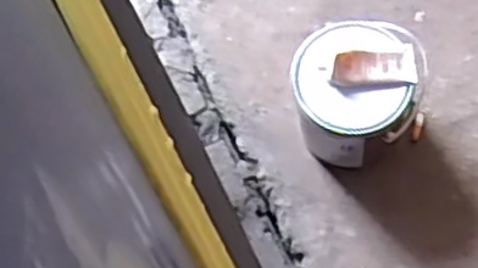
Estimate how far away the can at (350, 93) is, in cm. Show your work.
Opposite edges: (356, 19), (356, 167)
Actual size ≈ 20.0 cm
Size in the image = 167 - 19 = 148 px
Focal length ≈ 810 px
Distance from the camera = focal length * actual size / size in the image = 810 * 20.0 / 148 = 109.5 cm
